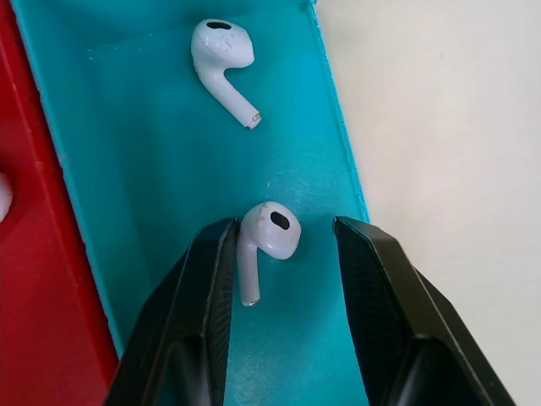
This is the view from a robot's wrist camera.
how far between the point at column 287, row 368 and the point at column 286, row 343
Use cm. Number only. 0.9
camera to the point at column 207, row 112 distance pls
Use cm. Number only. 11.4
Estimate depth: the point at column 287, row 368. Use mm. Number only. 112
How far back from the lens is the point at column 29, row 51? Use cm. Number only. 7.7
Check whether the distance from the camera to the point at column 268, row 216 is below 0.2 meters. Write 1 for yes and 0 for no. 1
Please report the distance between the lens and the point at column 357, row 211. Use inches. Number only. 4.7
